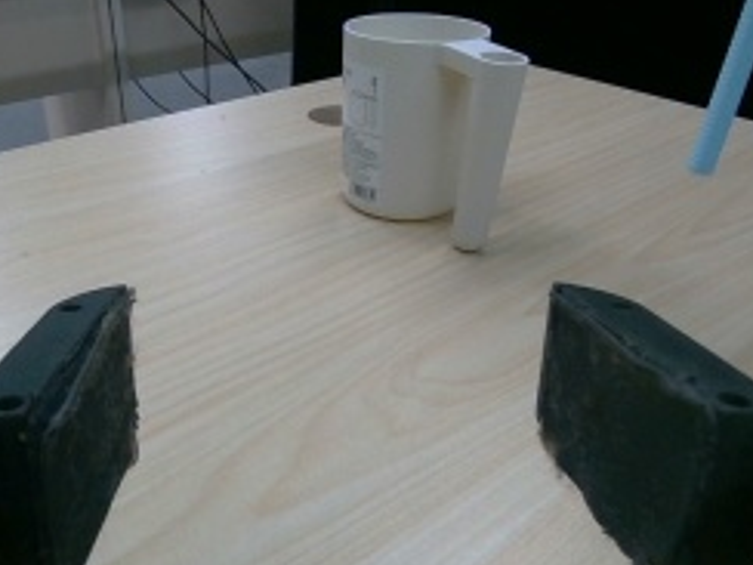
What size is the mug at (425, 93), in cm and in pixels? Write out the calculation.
Real size ≈ 11.7 cm
Edges: (397, 217), (443, 15)
Size in pixels = √((443 - 397)² + (217 - 15)²) = 207 px
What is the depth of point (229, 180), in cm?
41.9
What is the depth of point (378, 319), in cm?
29.5
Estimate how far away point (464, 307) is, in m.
0.304
